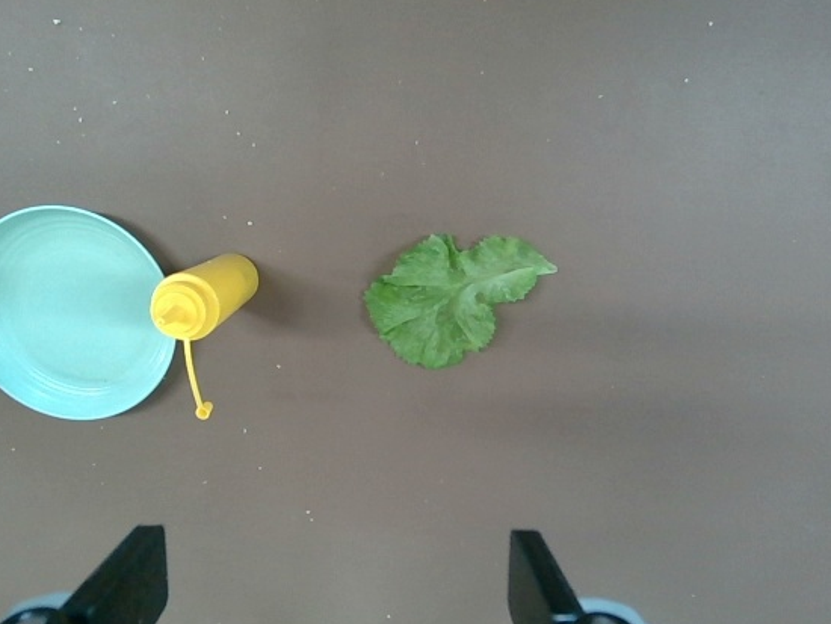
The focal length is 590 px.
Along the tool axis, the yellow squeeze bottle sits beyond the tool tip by 0.237 m.
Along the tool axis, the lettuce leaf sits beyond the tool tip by 0.377 m.
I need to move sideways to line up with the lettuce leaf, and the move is 0.058 m right.
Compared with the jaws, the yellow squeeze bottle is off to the left.
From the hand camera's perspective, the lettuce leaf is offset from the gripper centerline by 0.036 m up.
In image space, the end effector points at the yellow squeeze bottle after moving up.
